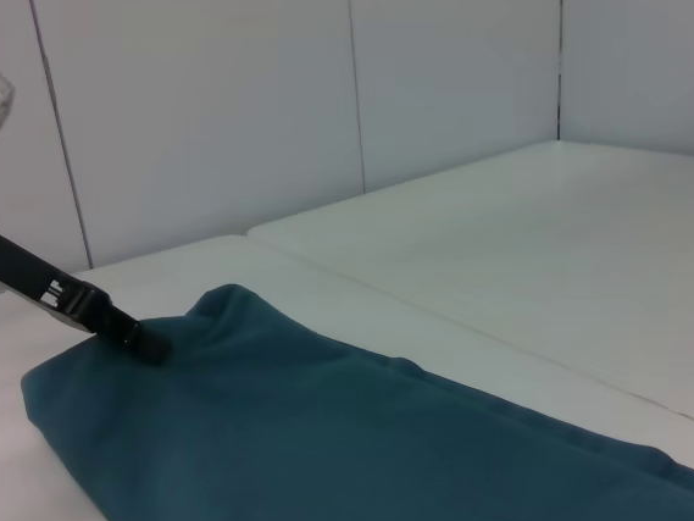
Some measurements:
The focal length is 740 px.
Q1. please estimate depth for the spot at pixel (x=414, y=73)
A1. About 41.6 in.

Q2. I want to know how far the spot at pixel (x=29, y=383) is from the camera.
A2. 22.4 in, roughly.

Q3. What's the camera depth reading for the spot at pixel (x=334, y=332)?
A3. Its depth is about 24.7 in.

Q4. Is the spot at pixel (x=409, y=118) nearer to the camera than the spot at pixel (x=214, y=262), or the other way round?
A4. The spot at pixel (x=214, y=262) is nearer.

